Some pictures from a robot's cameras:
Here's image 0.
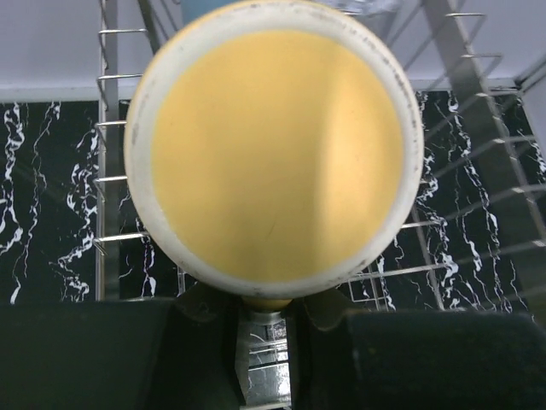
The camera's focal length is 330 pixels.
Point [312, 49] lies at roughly 6.7 cm from the camera.
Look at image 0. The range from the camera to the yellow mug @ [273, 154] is 7.0 cm.
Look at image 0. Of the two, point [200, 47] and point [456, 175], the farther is point [456, 175].
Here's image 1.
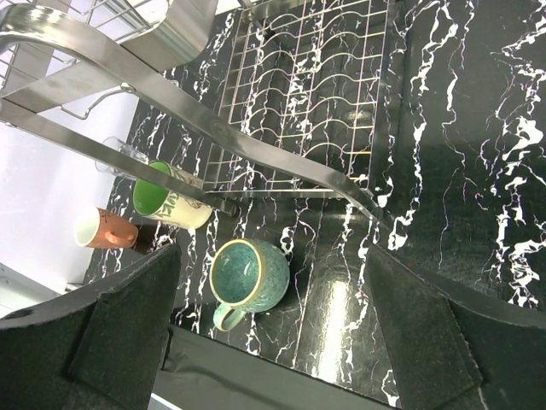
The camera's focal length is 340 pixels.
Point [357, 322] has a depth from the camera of 44.4 cm.
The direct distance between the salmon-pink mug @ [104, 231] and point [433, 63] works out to 64.3 cm.
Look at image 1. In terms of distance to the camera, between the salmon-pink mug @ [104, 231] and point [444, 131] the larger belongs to the salmon-pink mug @ [104, 231].
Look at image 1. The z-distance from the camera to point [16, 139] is 72.2 cm.
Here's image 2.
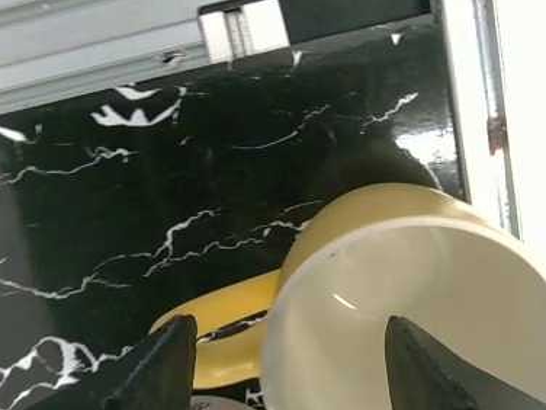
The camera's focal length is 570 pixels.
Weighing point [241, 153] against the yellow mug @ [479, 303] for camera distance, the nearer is the yellow mug @ [479, 303].
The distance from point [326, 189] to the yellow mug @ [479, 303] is 7.9 cm.
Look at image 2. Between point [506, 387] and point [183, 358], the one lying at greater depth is point [183, 358].
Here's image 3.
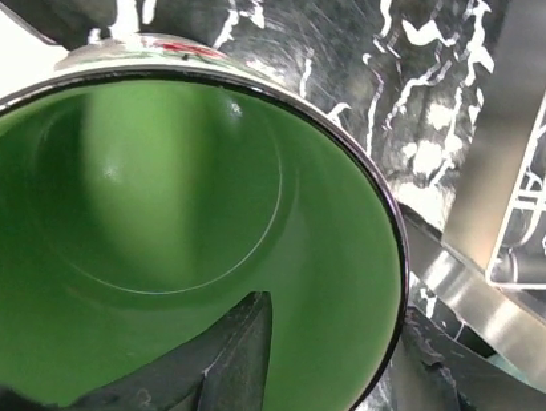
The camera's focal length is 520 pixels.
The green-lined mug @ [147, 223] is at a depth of 19.4 cm.
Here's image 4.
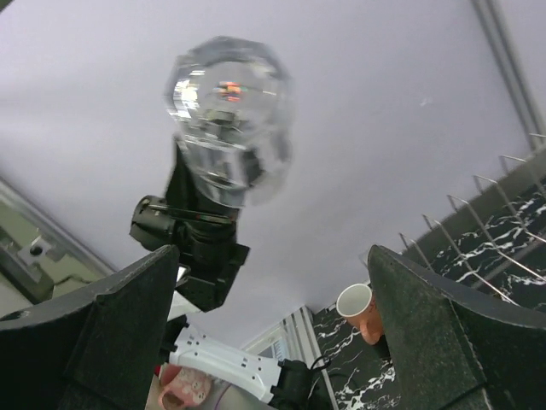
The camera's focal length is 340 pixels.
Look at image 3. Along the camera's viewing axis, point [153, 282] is 19.5 cm out.
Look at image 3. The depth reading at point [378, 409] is 27.1 cm.
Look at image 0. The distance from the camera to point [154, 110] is 6.8 cm.
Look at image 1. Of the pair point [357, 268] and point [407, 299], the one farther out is point [357, 268].
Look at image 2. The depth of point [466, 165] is 23.0 cm.
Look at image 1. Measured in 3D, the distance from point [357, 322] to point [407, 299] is 36.9 cm.
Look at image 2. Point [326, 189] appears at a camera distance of 23.7 cm.
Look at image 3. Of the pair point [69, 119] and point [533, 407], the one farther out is point [69, 119].
